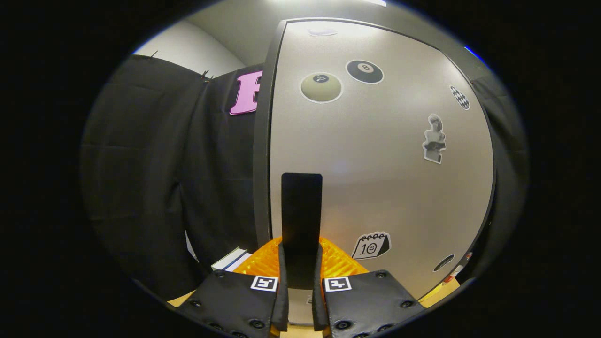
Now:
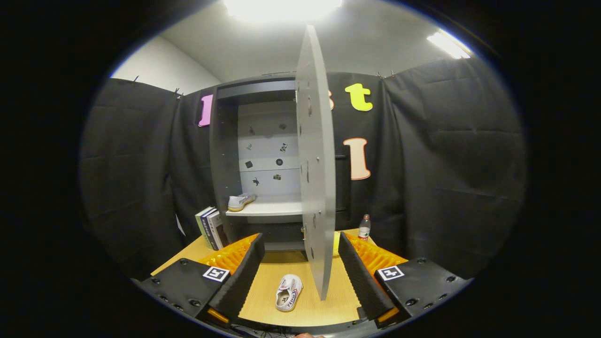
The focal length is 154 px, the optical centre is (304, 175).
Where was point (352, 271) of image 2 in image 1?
on the gripper
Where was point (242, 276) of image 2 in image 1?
on the gripper
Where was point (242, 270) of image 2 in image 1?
on the gripper
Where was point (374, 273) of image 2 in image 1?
on the gripper
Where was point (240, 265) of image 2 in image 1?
on the gripper
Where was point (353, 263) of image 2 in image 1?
on the gripper
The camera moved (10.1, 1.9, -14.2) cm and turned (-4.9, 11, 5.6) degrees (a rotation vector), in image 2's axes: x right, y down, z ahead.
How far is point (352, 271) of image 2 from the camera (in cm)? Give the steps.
In image 1: it moves with the camera, so can't triangulate
Depth ≈ 9.1 cm
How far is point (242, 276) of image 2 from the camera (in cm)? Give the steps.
In image 1: it moves with the camera, so can't triangulate
Depth ≈ 7.0 cm
